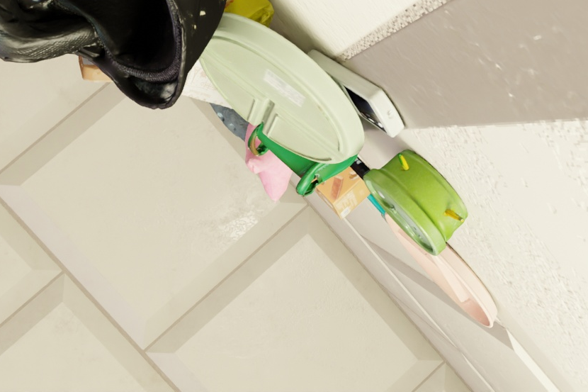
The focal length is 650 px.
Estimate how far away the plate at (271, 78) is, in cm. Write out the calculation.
Edges: (211, 39), (360, 150)
Actual size ≈ 21.0 cm
Apparent size = sqrt((360 - 211)^2 + (150 - 39)^2) = 186 px
Depth = focal length * actual size / apparent size = 650 * 21.0 / 186 = 73.4 cm
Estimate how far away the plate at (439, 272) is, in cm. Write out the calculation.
Edges: (387, 214), (495, 321)
Actual size ≈ 23.4 cm
Apparent size = sqrt((495 - 387)^2 + (321 - 214)^2) = 152 px
Depth = focal length * actual size / apparent size = 650 * 23.4 / 152 = 100.1 cm
